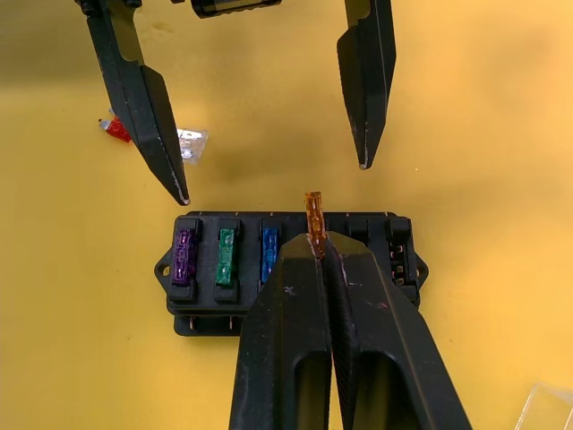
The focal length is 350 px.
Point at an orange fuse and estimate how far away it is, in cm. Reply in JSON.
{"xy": [317, 232], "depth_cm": 9.3}
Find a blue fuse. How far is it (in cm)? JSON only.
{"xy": [269, 233], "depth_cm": 13.9}
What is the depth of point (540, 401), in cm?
13.2
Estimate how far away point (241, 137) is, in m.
0.173
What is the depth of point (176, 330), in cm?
13.6
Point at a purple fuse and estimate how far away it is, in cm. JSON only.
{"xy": [183, 263], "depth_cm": 13.3}
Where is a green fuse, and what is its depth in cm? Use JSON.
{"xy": [227, 248], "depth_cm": 13.6}
